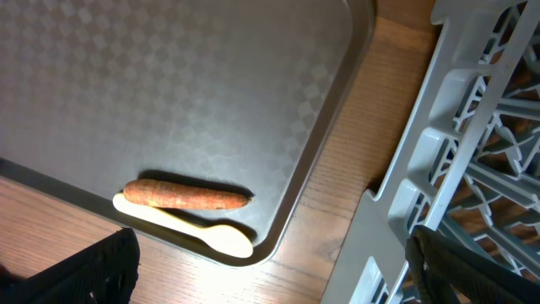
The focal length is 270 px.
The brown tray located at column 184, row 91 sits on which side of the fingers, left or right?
left

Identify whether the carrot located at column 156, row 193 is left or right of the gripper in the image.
left

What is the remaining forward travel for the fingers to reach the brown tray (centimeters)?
18.9 cm

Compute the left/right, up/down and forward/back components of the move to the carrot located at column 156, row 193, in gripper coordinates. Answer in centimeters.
left: 11.0 cm, down: 7.8 cm, forward: 15.3 cm

